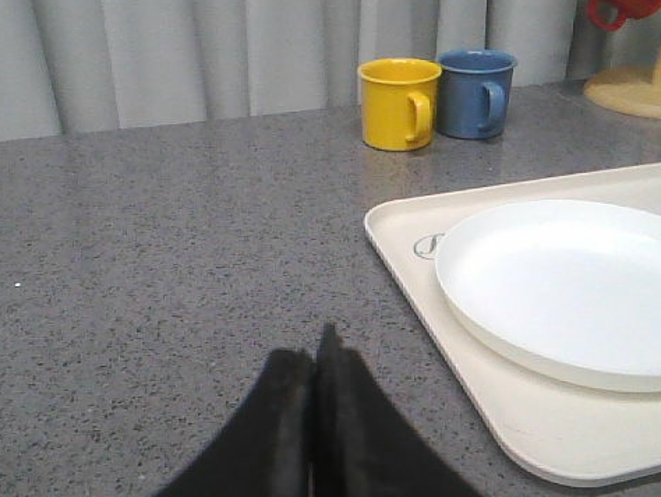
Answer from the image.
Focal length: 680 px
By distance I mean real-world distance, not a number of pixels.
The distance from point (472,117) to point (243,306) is 13 inches.
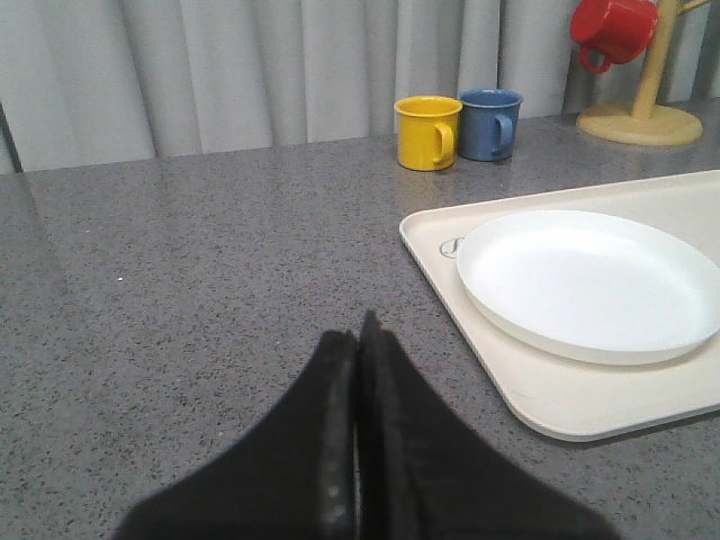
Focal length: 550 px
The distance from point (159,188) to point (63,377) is 12 inches.
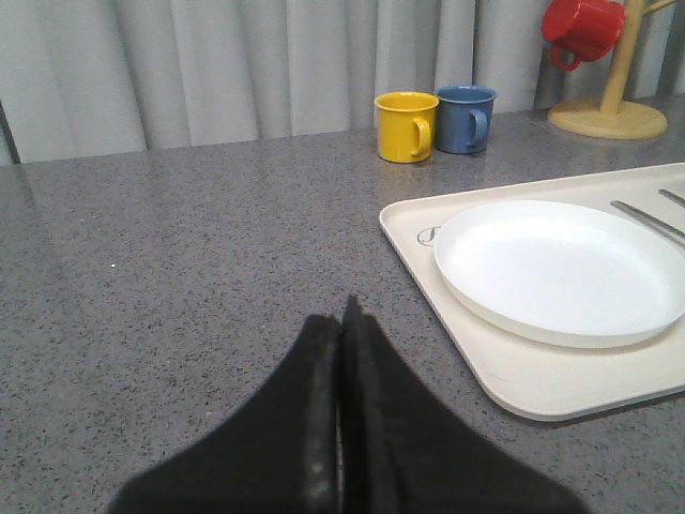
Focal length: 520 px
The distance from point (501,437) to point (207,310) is 9 inches.
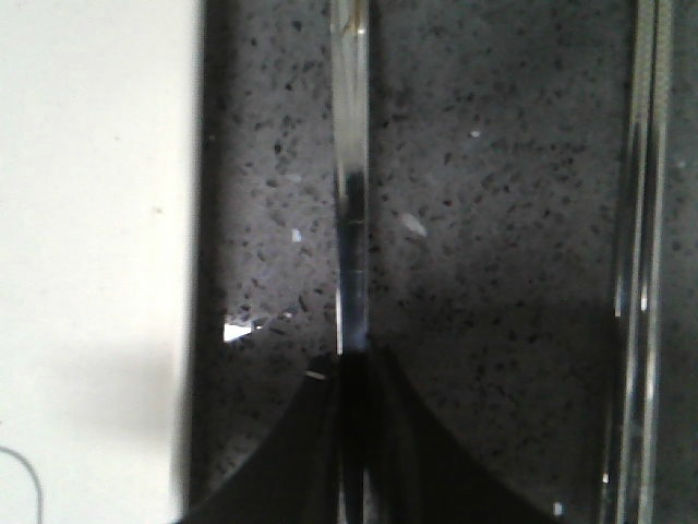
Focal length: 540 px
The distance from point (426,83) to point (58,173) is 3 inches.
